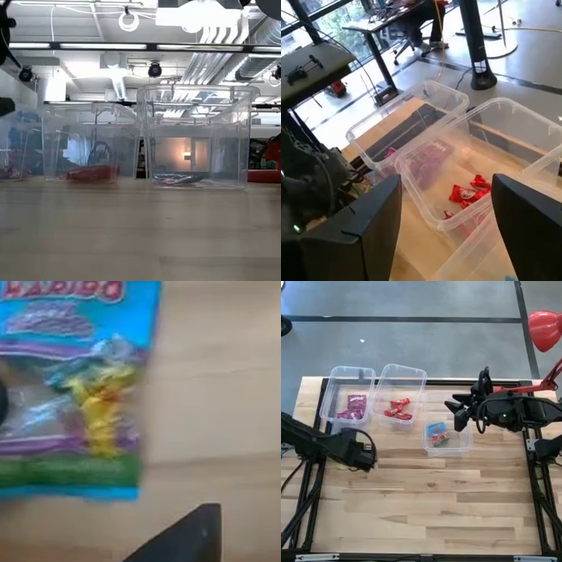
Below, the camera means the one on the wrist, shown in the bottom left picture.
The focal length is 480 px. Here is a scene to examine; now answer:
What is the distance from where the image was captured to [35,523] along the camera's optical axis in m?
0.182

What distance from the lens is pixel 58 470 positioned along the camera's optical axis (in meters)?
0.179

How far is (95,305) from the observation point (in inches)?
7.28

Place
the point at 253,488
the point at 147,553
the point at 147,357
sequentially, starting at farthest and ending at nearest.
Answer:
1. the point at 147,357
2. the point at 253,488
3. the point at 147,553

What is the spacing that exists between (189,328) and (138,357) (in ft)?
0.069

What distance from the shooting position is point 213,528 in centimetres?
9.1

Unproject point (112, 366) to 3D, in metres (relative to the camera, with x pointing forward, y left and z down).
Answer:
(0.179, 0.009, -0.020)

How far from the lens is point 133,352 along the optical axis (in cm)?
17.7

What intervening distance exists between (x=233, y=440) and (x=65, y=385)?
0.209ft

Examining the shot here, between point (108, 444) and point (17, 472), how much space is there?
34 millimetres

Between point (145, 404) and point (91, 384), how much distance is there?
0.021 m

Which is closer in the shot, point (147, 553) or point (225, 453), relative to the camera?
point (147, 553)

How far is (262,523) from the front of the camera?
0.499 ft

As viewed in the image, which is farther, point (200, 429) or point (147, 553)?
point (200, 429)

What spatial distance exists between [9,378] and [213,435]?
78 millimetres

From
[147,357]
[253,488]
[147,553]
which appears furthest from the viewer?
[147,357]

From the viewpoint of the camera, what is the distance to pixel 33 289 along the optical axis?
195 mm

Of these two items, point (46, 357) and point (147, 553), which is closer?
point (147, 553)

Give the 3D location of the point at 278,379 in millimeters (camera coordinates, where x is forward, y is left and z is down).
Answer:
(157, -46, -14)

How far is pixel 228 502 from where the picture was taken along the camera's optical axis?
0.157 m

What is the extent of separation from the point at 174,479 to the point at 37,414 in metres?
0.055

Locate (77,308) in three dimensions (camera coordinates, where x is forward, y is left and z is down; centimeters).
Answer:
(18.7, 2.2, -4.1)

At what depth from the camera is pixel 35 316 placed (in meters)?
0.192
